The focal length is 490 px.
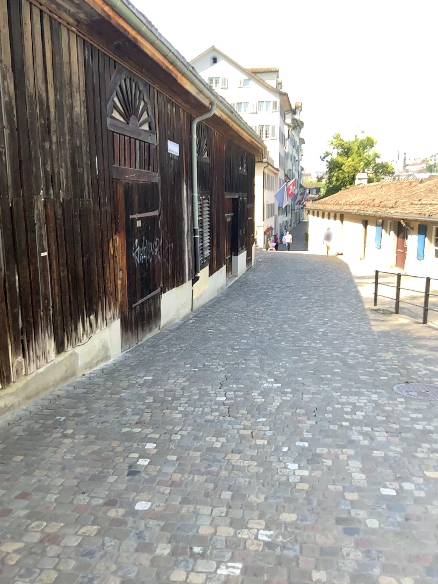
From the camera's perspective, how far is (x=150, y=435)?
13.3 ft

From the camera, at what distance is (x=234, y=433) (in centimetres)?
414

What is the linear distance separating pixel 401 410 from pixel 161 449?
94.5 inches

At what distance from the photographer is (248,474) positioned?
11.1 feet

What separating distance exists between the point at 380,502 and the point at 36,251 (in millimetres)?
3800

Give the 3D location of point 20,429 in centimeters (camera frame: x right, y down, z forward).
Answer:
(-172, 120, 419)

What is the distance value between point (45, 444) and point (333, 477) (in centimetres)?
223

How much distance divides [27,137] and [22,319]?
5.81ft

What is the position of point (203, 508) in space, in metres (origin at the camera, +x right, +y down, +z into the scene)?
(-0.10, 1.31, 2.91)

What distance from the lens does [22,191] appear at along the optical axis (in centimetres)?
464

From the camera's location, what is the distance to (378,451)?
3742mm

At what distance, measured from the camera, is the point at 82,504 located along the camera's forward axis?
2.94 metres

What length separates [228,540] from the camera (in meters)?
2.58

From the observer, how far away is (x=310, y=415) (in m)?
4.57

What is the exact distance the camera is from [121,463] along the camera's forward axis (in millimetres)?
3533

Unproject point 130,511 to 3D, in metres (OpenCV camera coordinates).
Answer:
(-0.53, 1.31, 2.87)

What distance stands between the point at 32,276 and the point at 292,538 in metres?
3.49
